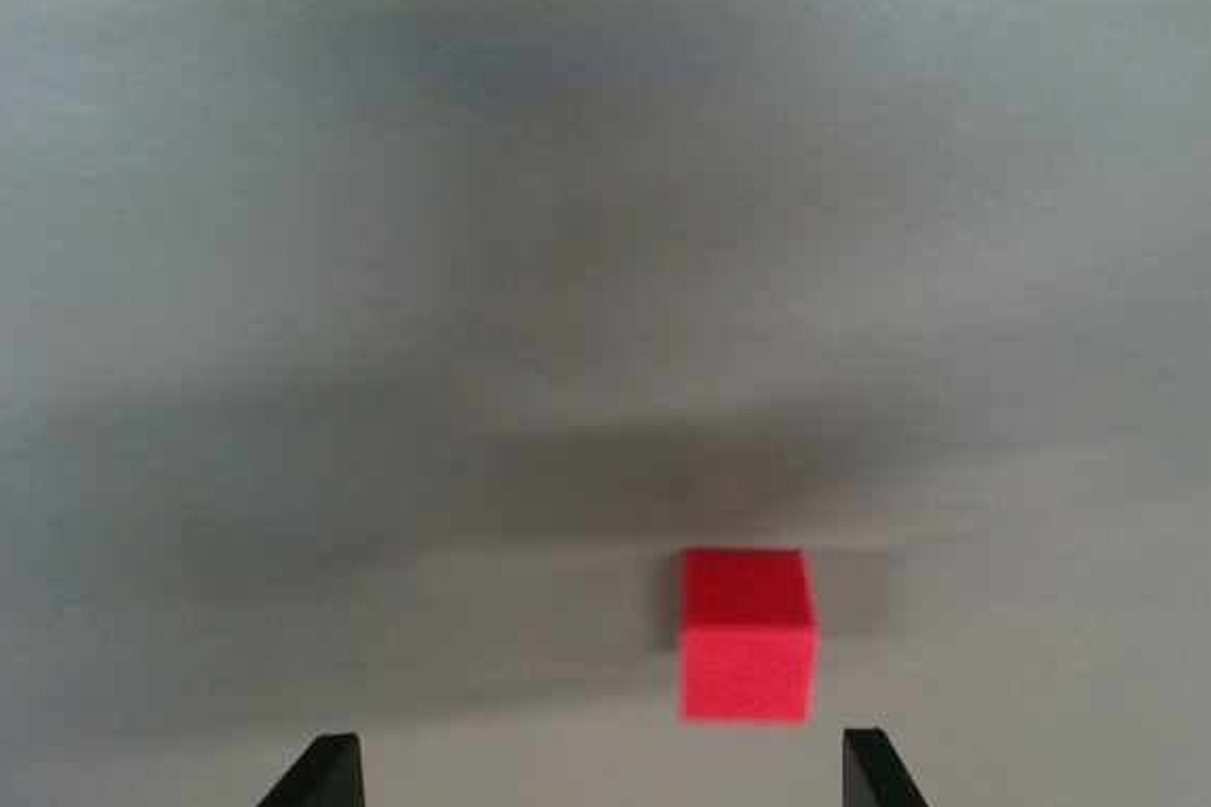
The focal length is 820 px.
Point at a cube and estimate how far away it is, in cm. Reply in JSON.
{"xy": [746, 633], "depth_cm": 21.1}
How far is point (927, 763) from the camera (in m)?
0.280
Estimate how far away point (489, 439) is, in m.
0.223
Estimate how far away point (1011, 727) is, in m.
0.270
